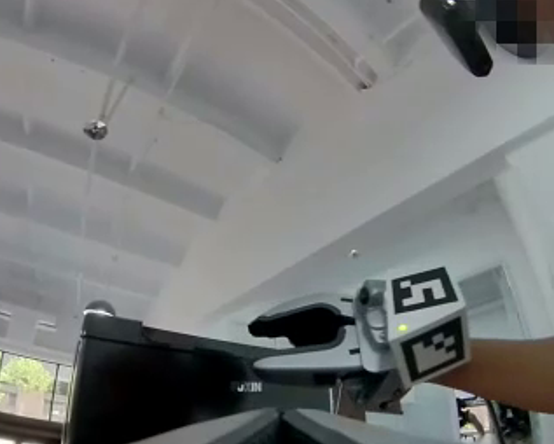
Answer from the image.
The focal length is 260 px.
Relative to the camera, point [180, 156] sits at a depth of 120.3 in.
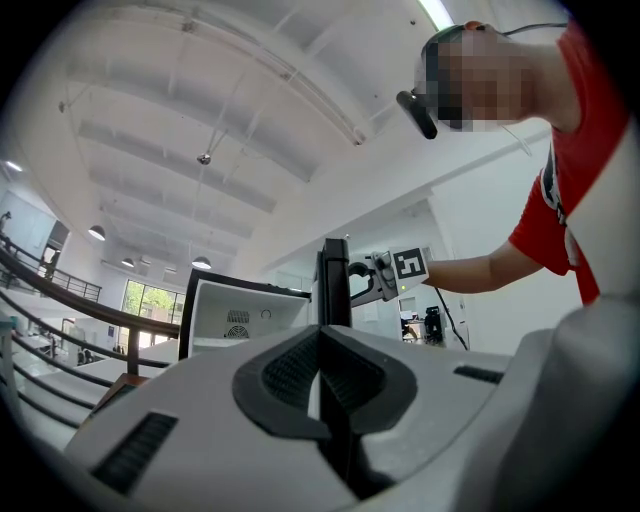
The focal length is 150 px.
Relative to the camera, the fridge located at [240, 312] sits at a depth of 20.6 in.
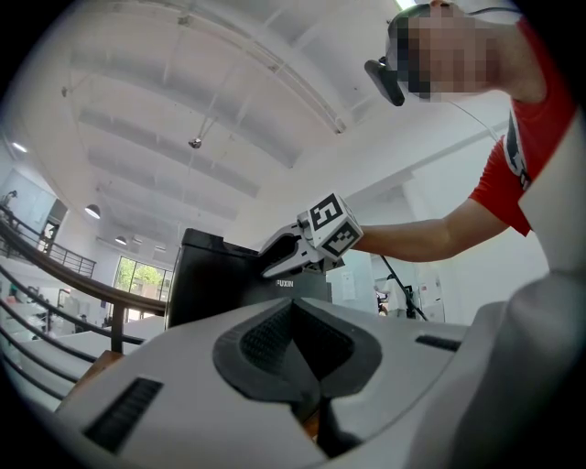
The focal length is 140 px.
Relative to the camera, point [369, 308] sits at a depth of 102.3 in.
